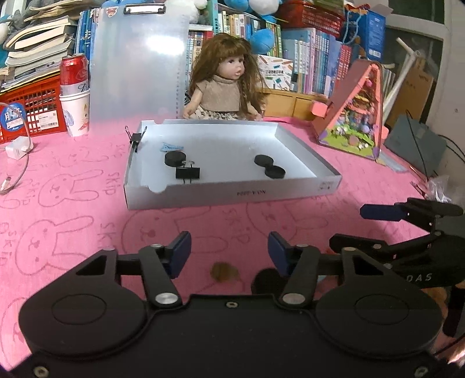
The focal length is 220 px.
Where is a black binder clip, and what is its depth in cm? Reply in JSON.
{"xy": [187, 173], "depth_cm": 29.4}
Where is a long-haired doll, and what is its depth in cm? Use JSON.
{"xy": [227, 84], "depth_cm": 46.3}
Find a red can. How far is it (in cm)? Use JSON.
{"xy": [74, 72], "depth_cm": 31.2}
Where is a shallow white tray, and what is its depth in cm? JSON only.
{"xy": [232, 193], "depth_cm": 25.8}
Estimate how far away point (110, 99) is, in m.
0.40
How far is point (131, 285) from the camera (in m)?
0.16
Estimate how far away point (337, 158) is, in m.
0.45
